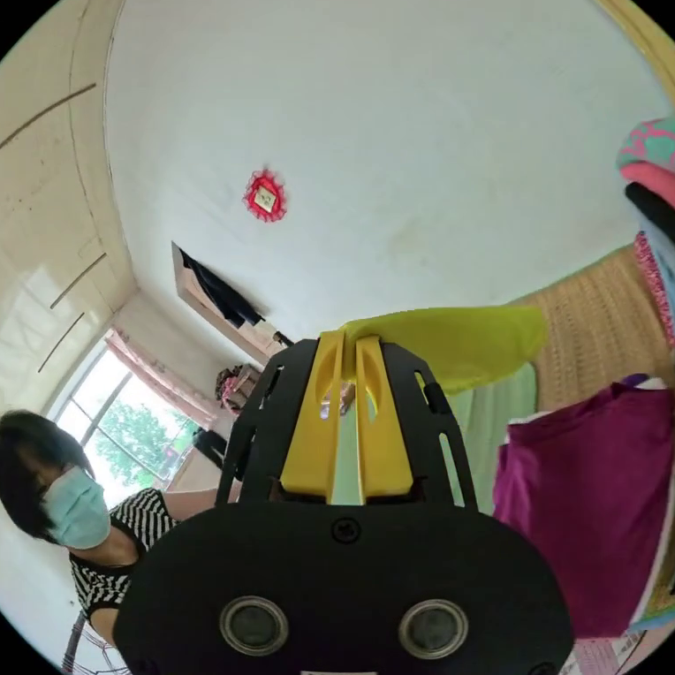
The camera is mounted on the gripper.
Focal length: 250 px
- sensor-to-spot at pixel x=255, y=212 distance: 1.42 m
- which nearer the spot at pixel x=174, y=272 or the spot at pixel x=434, y=148: the spot at pixel x=434, y=148
- measured depth of the spot at pixel x=160, y=420: 3.72 m
- the spot at pixel x=145, y=386 distance to camera: 3.75 m
